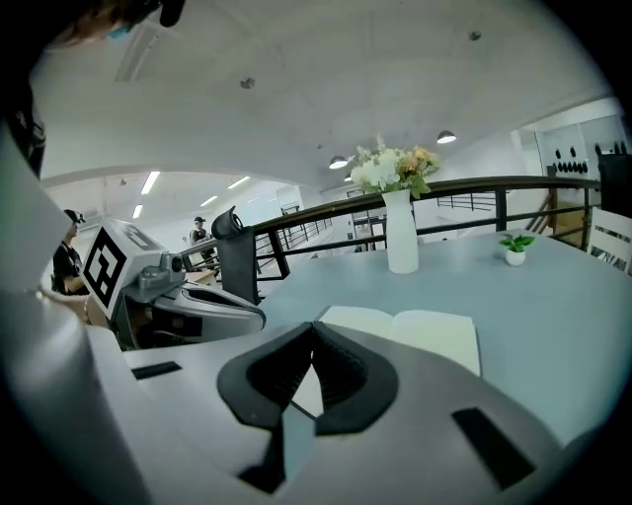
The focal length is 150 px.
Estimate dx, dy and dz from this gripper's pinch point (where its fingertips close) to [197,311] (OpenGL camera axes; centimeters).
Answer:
(-9.4, 0.1, 0.2)

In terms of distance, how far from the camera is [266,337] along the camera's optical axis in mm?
77

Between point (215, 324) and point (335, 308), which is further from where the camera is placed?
point (335, 308)

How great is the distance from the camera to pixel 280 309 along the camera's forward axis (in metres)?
0.395

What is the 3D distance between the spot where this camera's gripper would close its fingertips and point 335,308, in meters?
0.250

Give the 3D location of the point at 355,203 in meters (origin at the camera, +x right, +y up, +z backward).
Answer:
(0.208, 0.240, -0.727)

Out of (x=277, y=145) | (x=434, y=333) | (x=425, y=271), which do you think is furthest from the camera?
(x=277, y=145)

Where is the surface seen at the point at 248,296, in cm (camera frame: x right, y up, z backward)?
(-39.0, -26.8, -80.7)

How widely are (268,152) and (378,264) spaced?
3.656 metres

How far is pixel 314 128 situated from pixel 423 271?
4.189m

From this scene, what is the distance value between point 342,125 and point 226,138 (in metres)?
2.881

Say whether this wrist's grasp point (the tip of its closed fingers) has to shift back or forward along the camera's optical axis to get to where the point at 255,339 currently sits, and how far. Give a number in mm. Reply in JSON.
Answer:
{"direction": "back", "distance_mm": 34}

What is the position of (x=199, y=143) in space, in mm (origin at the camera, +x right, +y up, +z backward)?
(-1821, 1697, -1698)

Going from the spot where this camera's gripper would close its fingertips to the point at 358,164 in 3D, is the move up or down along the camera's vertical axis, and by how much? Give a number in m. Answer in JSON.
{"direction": "up", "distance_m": 0.301}

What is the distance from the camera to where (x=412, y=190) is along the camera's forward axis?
355mm

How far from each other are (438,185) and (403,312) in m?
0.685

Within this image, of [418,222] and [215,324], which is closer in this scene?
[215,324]

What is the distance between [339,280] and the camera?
47.4 cm

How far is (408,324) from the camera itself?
0.730 feet

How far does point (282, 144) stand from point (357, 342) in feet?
13.817

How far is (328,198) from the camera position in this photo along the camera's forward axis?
241.26 inches

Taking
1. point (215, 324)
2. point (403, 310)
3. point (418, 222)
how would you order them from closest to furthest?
point (215, 324) → point (403, 310) → point (418, 222)

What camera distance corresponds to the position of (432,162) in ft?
0.975

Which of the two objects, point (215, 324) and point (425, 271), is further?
point (425, 271)

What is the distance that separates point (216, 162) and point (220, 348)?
3.178 m

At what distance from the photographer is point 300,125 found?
2895mm

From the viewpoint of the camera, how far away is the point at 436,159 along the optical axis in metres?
0.289
